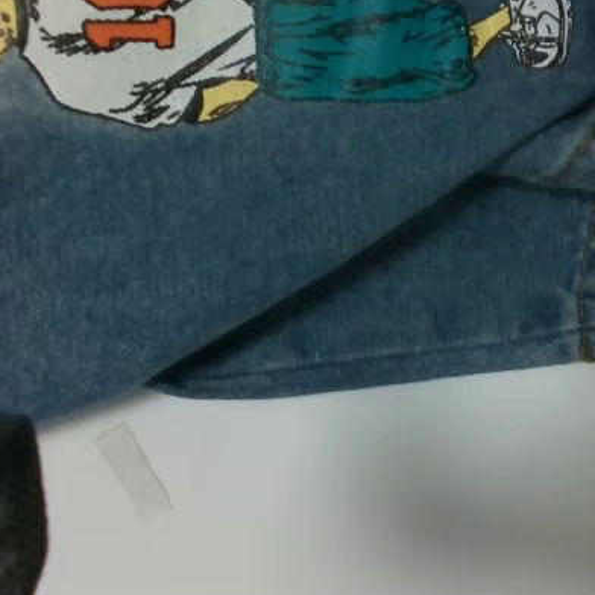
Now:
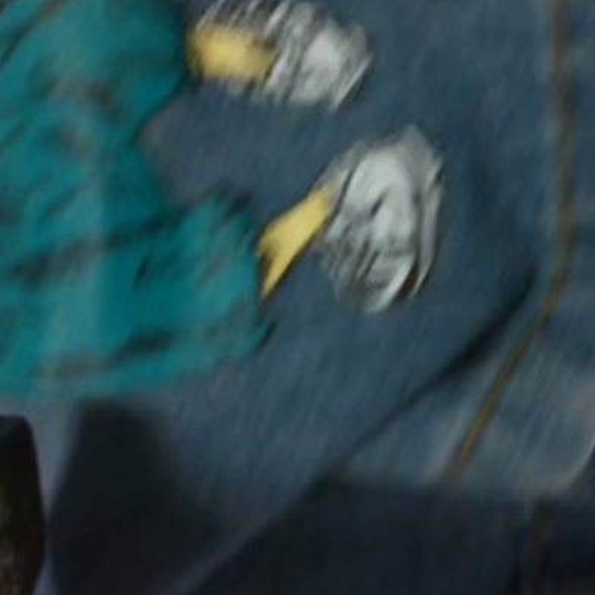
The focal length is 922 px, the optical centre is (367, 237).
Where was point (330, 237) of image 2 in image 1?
[512, 30]
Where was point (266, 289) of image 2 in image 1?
[474, 55]
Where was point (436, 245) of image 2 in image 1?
[568, 44]
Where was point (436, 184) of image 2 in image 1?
[568, 14]
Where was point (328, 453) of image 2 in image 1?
[506, 145]
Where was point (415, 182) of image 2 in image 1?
[559, 8]
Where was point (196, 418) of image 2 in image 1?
[432, 120]
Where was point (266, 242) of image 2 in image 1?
[474, 30]
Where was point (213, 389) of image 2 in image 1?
[442, 105]
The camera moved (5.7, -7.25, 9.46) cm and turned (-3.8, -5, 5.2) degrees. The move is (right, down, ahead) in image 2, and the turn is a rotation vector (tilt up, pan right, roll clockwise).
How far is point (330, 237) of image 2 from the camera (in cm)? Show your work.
Same point in image 1: (512, 30)
Lens distortion: small
With the camera's turn undone = (512, 30) rotated by (3.8, 5, -5.2) degrees = (576, -56)
Disparity in y = -56 − 237 = -293 px
Pixels from centre = -56 − 237 = -293 px
Depth = (focal length × move down − pixels from centre × move ahead) ÷ disparity = (922 × (-7.25) − (-293) × 9.46) ÷ (-293) = (-6684.5 − (-2771.78)) ÷ (-293) = -3912.72 ÷ (-293) = 13.4 cm
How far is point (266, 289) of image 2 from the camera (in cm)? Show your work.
Same point in image 1: (474, 55)
Lens distortion: small
With the camera's turn undone = (474, 55) rotated by (3.8, 5, -5.2) degrees = (539, -25)
Disparity in y = -25 − 289 = -314 px
Pixels from centre = -25 − 237 = -262 px
Depth = (focal length × move down − pixels from centre × move ahead) ÷ disparity = (922 × (-7.25) − (-262) × 9.46) ÷ (-314) = (-6684.5 − (-2478.52)) ÷ (-314) = -4205.98 ÷ (-314) = 13.4 cm
